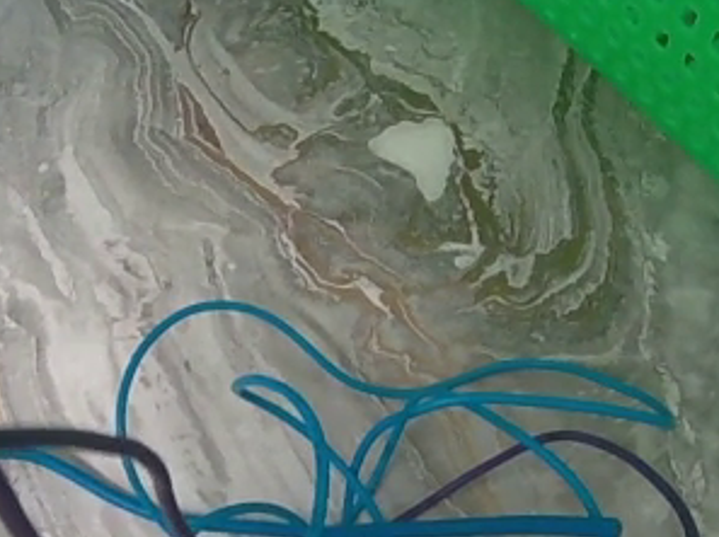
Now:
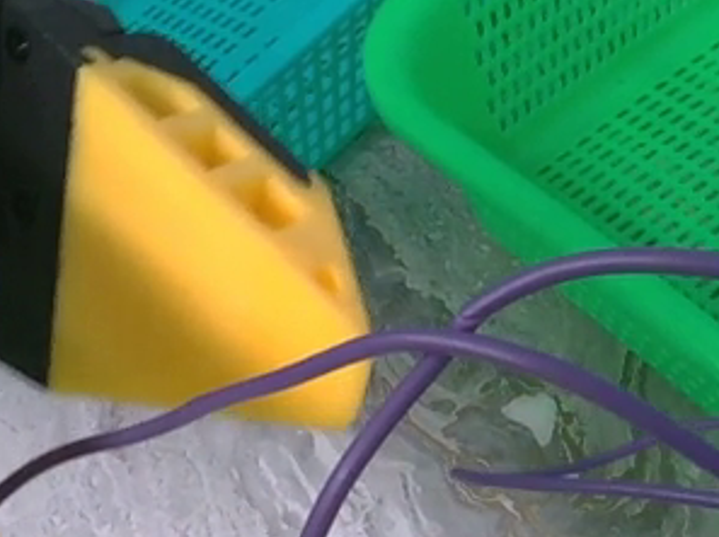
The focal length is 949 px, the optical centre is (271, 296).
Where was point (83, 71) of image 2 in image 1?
moved
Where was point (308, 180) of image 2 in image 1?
moved
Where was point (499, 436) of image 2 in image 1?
[364, 185]
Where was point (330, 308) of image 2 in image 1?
moved
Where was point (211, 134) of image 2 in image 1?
moved
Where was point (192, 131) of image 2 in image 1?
moved
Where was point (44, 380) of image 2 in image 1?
moved
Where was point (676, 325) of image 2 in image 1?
out of view
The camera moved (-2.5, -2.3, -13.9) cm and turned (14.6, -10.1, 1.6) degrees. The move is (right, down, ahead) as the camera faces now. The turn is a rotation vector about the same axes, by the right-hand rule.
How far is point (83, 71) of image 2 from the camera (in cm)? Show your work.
Same point in image 1: it moved, so can't triangulate
Depth by eye ≈ 13.9 cm
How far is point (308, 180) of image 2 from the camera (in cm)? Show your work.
Same point in image 1: it moved, so can't triangulate
Depth by eye ≈ 14.6 cm
